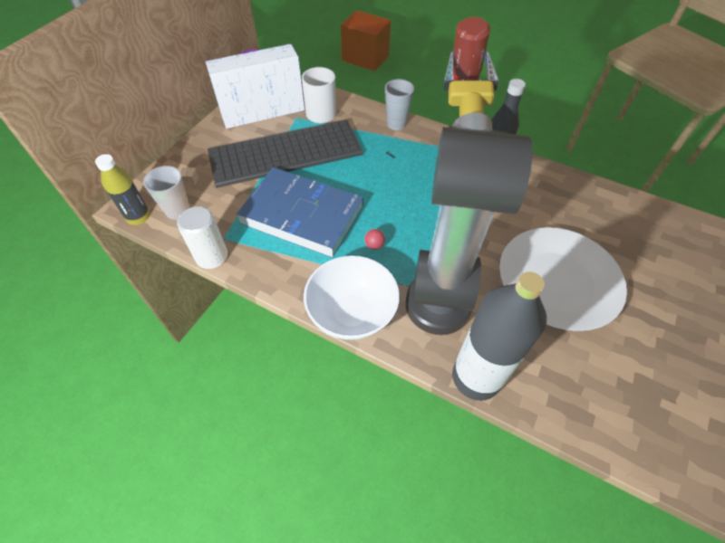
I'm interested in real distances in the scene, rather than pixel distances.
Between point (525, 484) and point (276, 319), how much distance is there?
37.12 inches

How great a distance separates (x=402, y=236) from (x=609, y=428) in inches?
20.36

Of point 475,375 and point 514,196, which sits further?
point 475,375

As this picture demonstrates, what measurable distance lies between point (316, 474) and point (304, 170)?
873 millimetres

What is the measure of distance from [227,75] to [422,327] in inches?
29.14

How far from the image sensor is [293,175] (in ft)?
3.41

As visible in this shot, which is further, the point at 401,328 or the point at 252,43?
the point at 252,43

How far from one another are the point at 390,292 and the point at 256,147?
0.53 m

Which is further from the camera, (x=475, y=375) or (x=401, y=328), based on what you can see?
(x=401, y=328)

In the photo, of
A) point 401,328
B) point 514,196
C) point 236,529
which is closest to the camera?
point 514,196

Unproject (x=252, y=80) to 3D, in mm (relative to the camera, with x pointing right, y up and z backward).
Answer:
(-265, 461, -1101)

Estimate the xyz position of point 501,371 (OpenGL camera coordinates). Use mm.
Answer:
(205, -148, -675)

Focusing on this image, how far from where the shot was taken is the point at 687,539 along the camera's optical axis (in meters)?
1.25

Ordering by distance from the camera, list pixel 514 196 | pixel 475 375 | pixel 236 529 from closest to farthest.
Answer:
pixel 514 196 → pixel 475 375 → pixel 236 529

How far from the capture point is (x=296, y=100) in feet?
3.91

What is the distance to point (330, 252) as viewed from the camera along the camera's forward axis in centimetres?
94.0

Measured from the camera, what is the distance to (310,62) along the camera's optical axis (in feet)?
8.22

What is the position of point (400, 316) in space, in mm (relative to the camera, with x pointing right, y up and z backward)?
(72, -86, -877)

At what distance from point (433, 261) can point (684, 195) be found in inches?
70.88

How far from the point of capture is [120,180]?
2.970 feet

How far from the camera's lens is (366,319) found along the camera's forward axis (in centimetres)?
86.8

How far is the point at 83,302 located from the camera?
1659 mm

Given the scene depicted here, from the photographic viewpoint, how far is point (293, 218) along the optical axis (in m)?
0.97
